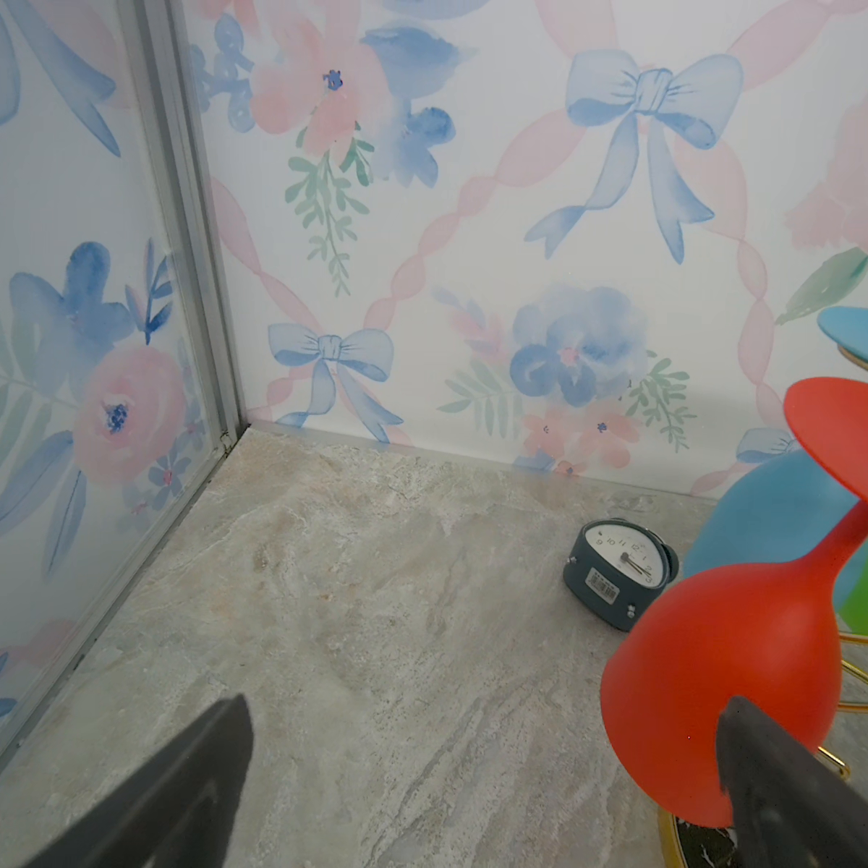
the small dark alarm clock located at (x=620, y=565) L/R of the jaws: right
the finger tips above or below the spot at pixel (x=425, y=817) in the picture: above
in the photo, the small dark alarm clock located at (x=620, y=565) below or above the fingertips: above
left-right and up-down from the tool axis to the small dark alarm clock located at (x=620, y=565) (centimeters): 12.7 right and 19.4 down
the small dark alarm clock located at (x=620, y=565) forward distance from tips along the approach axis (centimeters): 27.8
